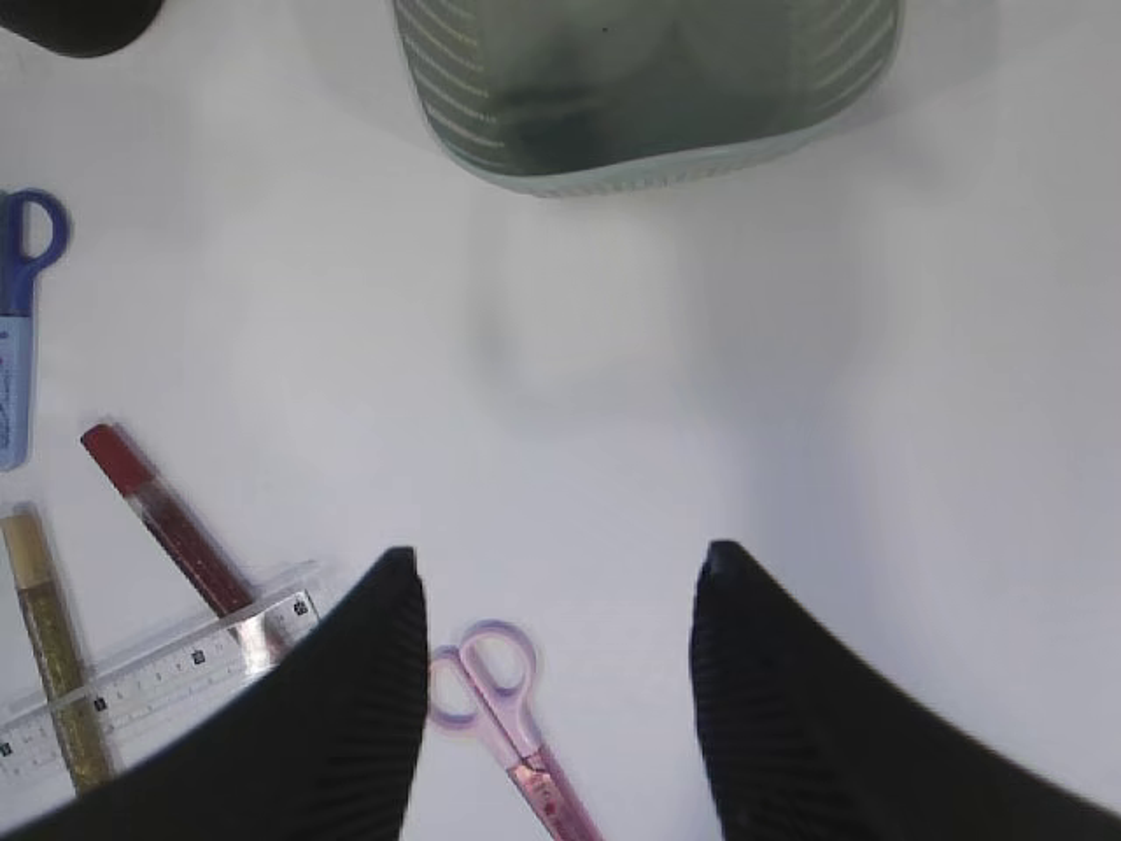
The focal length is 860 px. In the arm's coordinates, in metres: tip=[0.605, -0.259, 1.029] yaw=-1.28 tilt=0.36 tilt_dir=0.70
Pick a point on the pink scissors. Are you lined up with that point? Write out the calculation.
Pink scissors: at (498, 708)
Going straight down, the gripper lands at: (628, 394)
Error right in the picture: about -0.053 m
Error up in the picture: about -0.130 m
Picture right, in the arm's axes = (cos(yaw), sin(yaw)) = (cos(-1.28), sin(-1.28)) = (0.287, -0.958)
Picture up, in the arm's axes = (-sin(yaw), cos(yaw)) = (0.958, 0.287)
Move = error right * picture right + error up * picture up = -0.053 * (0.287, -0.958) + (-0.130) * (0.958, 0.287) = (-0.140, 0.013) m
Goal = tip + move = (0.605, -0.259) + (-0.140, 0.013) = (0.465, -0.246) m
Length of the move = sqrt((-0.140)^2 + 0.013^2) = 0.141 m
Lined up (within 0.02 m)? 0.141 >= 0.02, so no
